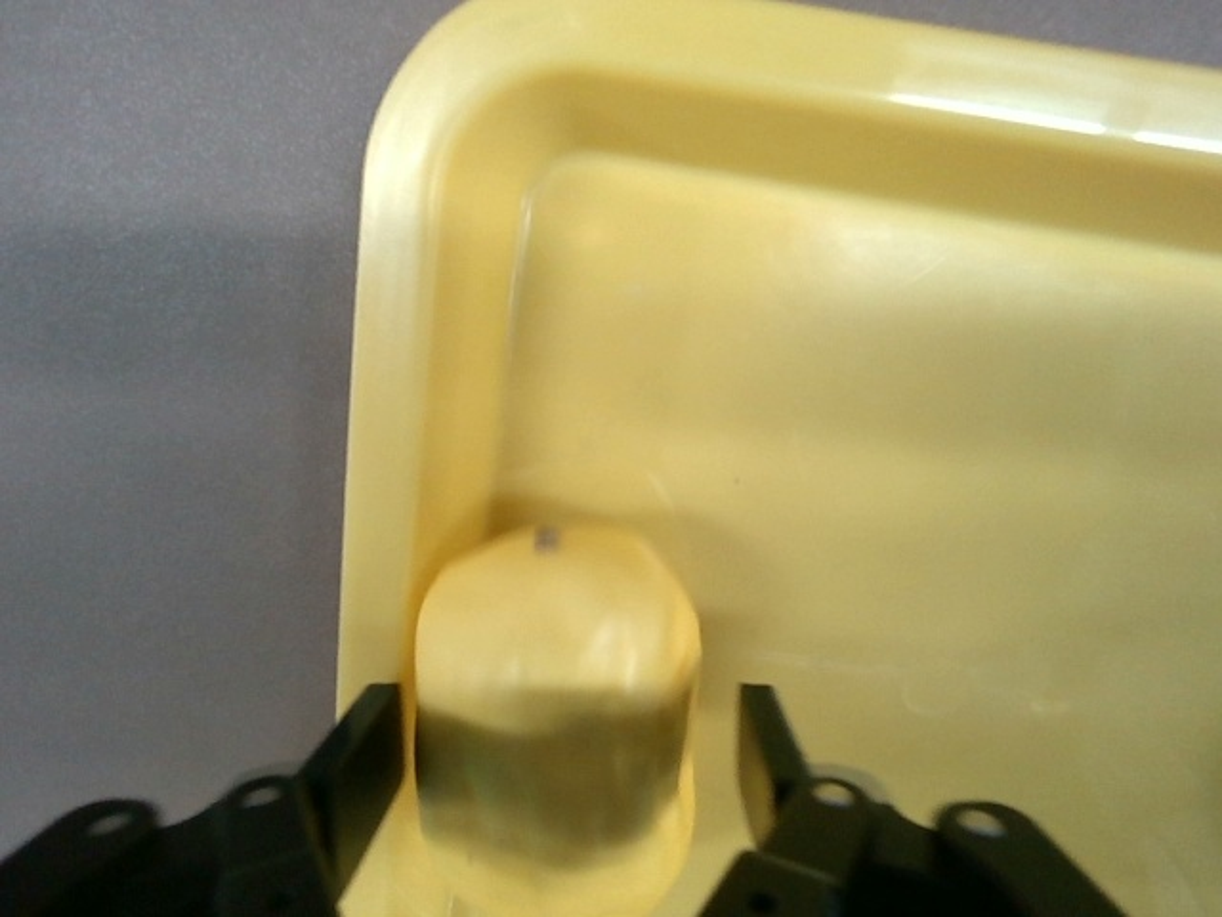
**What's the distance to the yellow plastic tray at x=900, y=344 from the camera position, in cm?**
Roughly 16.5 centimetres.

